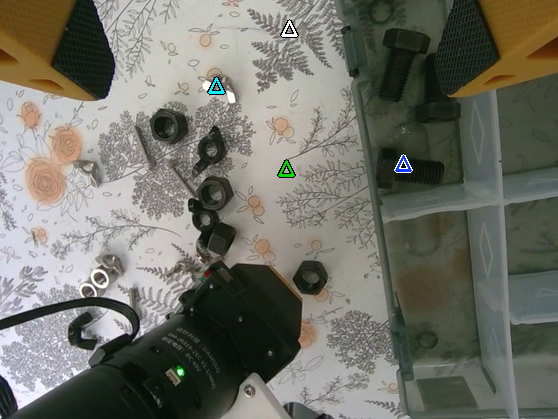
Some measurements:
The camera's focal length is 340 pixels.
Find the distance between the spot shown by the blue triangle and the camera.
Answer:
About 221 millimeters
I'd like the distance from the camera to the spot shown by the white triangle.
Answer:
About 231 millimeters
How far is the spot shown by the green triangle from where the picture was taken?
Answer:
About 255 millimeters
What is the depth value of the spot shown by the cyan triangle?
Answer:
About 242 millimeters
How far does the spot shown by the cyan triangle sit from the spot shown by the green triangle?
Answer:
About 76 millimeters
